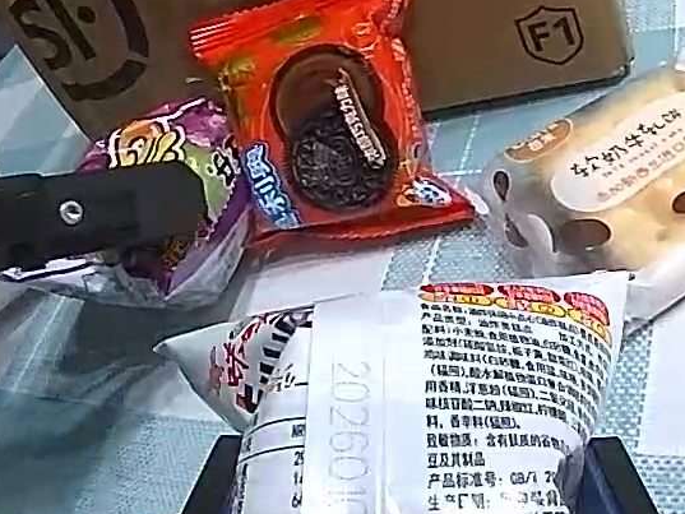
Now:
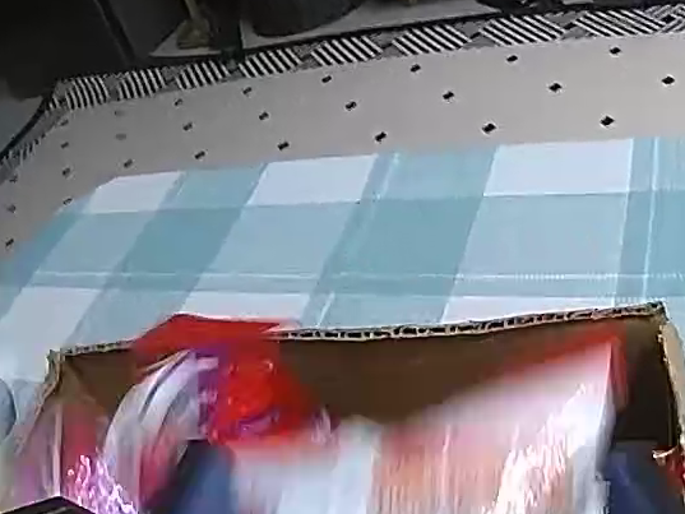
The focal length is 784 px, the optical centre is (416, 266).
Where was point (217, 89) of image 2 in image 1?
out of view
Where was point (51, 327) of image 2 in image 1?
out of view
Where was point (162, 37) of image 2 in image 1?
out of view
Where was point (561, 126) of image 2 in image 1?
out of view
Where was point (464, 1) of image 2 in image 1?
out of view
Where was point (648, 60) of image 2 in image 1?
out of view
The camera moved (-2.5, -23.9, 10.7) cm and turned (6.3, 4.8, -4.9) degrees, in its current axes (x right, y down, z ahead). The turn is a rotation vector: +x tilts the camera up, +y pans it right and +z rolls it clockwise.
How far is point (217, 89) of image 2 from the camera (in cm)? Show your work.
Match in image 1: out of view, so can't triangulate
Depth ≈ 191.1 cm
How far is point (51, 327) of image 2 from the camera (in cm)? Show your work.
Match in image 1: out of view, so can't triangulate
Depth ≈ 47.5 cm
